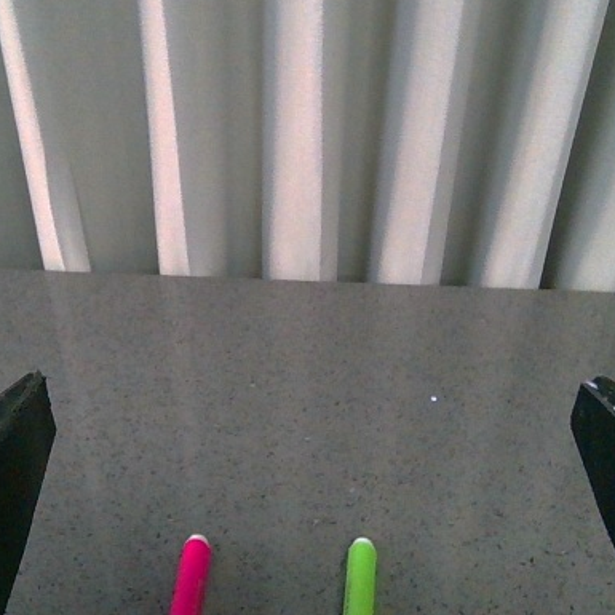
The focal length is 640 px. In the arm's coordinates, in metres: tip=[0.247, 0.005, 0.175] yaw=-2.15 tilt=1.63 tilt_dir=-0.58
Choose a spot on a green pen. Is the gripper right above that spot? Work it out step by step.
Green pen: pixel (361, 571)
Spot straight below the gripper: below the image
Error right in the image ≈ 0.046 m
Error up in the image ≈ 0.158 m
Image right, in the arm's axes = (cos(yaw), sin(yaw)) = (cos(-2.15), sin(-2.15)) = (-0.547, -0.837)
Image up, in the arm's axes = (-sin(yaw), cos(yaw)) = (0.837, -0.547)
Move = error right * image right + error up * image up = 0.046 * (-0.547, -0.837) + 0.158 * (0.837, -0.547) = (0.107, -0.125) m
Target = tip + move = (0.247, 0.005) + (0.107, -0.125) = (0.354, -0.120) m
Distance to move = sqrt(0.107^2 + (-0.125)^2) = 0.165 m
Lined up (within 0.02 m)? 0.165 >= 0.02, so no
